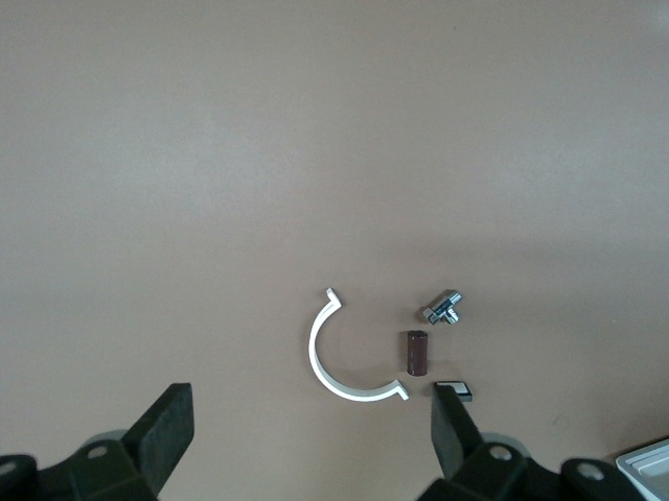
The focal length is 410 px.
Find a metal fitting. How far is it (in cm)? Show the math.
Position in the image: (442, 312)
Edges: (431, 323), (461, 297)
Span in pixels = sqrt((461 - 431)**2 + (323 - 297)**2) = 40 px
Actual span ~ 5.7 cm
Distance from the camera = focal length * actual span / span in pixels = 410 * 5.7 / 40 = 58.4 cm
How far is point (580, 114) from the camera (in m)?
0.57
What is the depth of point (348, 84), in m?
0.56
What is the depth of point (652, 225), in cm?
58.8
